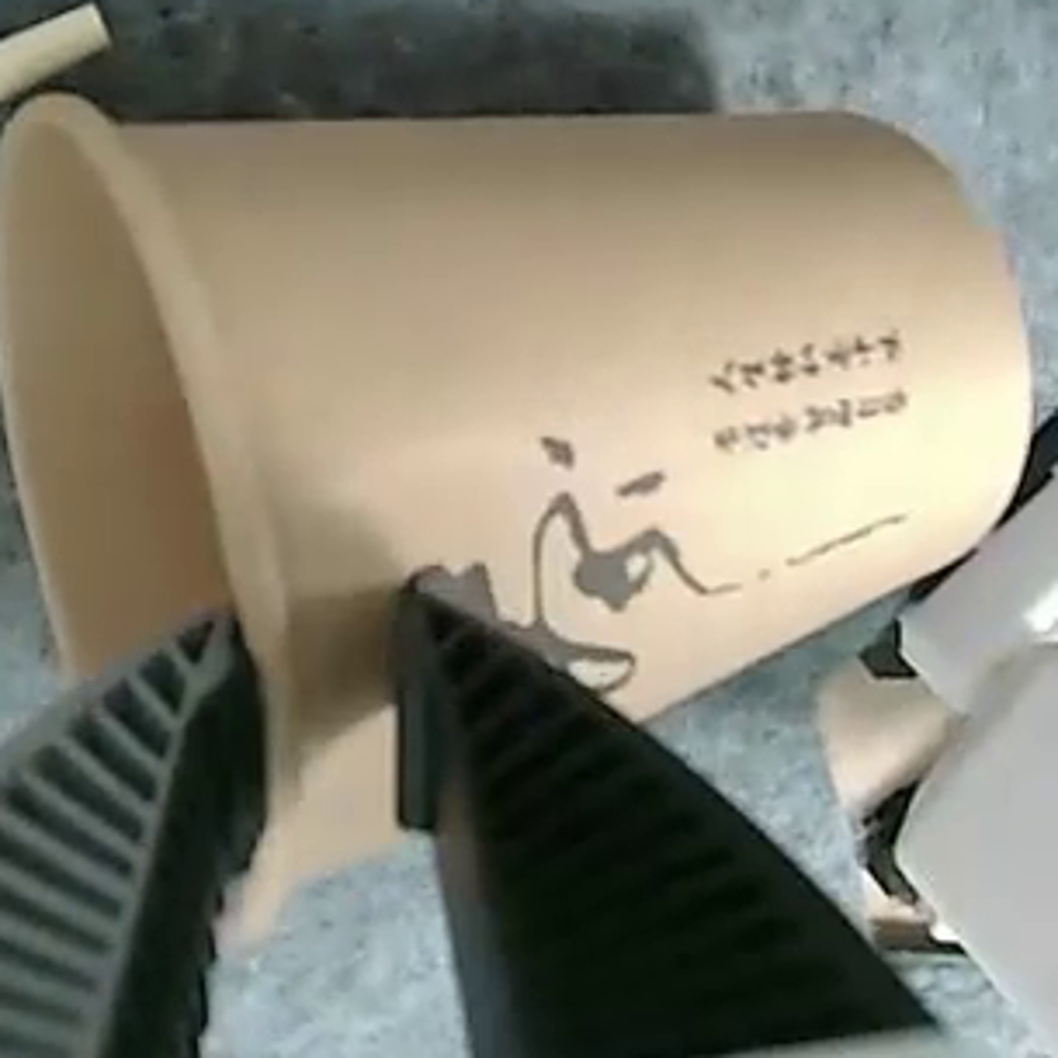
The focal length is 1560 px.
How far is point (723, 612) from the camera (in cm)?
17.1
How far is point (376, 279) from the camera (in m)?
0.147
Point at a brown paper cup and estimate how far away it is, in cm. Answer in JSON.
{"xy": [667, 383], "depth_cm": 16.1}
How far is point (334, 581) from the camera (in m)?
0.138
